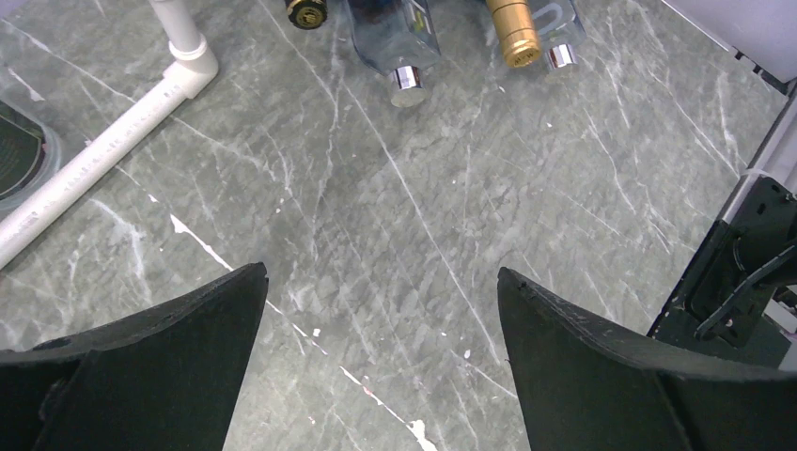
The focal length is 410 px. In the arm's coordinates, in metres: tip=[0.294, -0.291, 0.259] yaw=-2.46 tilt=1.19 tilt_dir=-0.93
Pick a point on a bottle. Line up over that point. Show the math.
Bottle: at (394, 38)
Going straight down, the gripper lands at: (359, 323)
Error right in the image ≈ 0.016 m
Error up in the image ≈ 0.228 m
Image right, in the arm's axes = (cos(yaw), sin(yaw)) = (cos(-2.46), sin(-2.46)) = (-0.777, -0.630)
Image up, in the arm's axes = (-sin(yaw), cos(yaw)) = (0.630, -0.777)
Move = error right · image right + error up · image up = 0.016 · (-0.777, -0.630) + 0.228 · (0.630, -0.777) = (0.131, -0.187) m
New position = tip + move = (0.294, -0.291) + (0.131, -0.187) = (0.425, -0.478) m
Length of the move = √(0.131² + (-0.187)²) = 0.228 m
Lined up to begin with (within 0.02 m)? 0.228 ≥ 0.02, so no
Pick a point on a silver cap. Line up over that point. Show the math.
Silver cap: at (408, 93)
Going straight down, the gripper lands at: (359, 323)
Error right in the image ≈ 0.032 m
Error up in the image ≈ 0.193 m
Image right, in the arm's axes = (cos(yaw), sin(yaw)) = (cos(-2.46), sin(-2.46)) = (-0.777, -0.630)
Image up, in the arm's axes = (-sin(yaw), cos(yaw)) = (0.630, -0.777)
Move = error right · image right + error up · image up = 0.032 · (-0.777, -0.630) + 0.193 · (0.630, -0.777) = (0.097, -0.170) m
New position = tip + move = (0.294, -0.291) + (0.097, -0.170) = (0.391, -0.461) m
Length of the move = √(0.097² + (-0.170)²) = 0.196 m
Lined up to begin with (within 0.02 m)? 0.196 ≥ 0.02, so no
